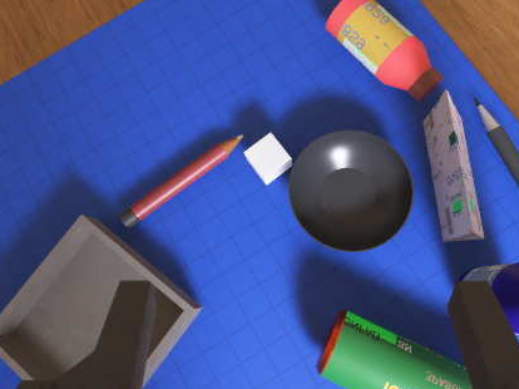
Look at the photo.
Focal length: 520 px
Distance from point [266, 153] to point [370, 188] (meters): 0.096
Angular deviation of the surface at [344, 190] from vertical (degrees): 90
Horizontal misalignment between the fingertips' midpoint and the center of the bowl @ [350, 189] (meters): 0.088
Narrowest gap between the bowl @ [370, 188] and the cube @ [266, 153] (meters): 0.005
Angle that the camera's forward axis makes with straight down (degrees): 11
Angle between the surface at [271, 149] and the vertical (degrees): 90
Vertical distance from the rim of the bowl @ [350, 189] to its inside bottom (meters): 0.027
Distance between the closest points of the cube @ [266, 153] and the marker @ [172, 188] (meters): 0.014
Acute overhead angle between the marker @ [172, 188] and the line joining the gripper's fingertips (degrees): 36
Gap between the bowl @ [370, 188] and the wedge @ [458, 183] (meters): 0.024
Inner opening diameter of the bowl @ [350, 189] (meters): 0.099
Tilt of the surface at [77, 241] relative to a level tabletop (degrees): 88
